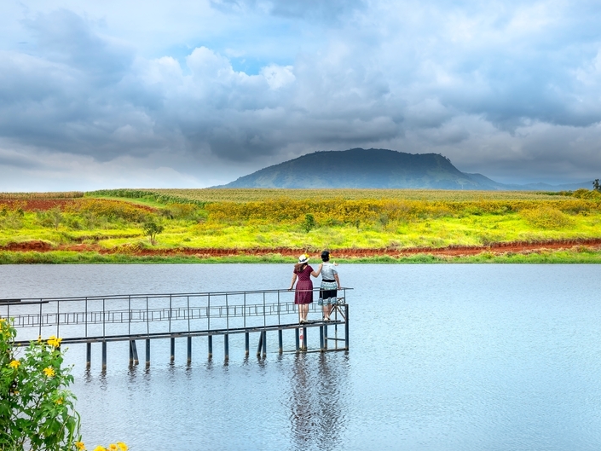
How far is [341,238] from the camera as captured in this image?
61.9 m

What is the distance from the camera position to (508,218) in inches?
2751

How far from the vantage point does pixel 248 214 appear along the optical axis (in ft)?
233

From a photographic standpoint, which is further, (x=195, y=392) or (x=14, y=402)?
(x=195, y=392)

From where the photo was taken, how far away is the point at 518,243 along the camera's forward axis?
61671 mm

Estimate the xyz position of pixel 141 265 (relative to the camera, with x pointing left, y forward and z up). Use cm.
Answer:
(1263, 5354, -319)

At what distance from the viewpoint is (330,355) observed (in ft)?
61.5

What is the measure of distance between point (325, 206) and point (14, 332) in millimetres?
65482

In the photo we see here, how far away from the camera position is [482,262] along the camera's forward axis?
189 feet

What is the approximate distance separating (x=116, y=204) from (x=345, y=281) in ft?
144

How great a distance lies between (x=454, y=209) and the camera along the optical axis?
237 ft

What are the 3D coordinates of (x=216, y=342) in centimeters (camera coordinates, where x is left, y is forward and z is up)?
(268, 2133, -371)

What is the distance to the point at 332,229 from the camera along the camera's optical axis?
6440cm

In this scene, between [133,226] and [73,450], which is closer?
[73,450]

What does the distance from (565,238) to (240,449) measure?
189 feet

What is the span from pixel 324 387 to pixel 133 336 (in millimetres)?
5262

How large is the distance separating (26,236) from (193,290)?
107 ft

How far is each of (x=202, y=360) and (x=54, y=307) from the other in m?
10.8

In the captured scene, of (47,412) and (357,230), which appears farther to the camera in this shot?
(357,230)

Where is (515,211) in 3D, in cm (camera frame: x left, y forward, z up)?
(-2359, 7297, 149)

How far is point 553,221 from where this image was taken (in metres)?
66.3

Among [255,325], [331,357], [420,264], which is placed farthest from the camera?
[420,264]

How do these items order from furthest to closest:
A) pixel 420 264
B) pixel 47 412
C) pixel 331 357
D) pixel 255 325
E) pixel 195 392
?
1. pixel 420 264
2. pixel 255 325
3. pixel 331 357
4. pixel 195 392
5. pixel 47 412
